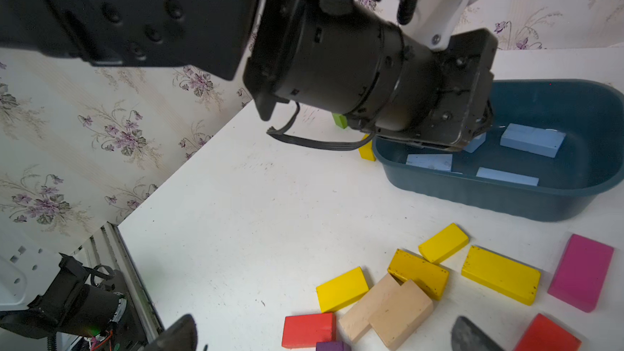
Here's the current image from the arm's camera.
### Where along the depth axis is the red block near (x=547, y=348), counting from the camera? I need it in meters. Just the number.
0.197

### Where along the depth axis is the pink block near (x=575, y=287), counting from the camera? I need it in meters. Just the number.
0.214

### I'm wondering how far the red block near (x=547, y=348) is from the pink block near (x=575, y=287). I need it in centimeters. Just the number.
6.0

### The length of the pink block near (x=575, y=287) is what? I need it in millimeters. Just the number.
62

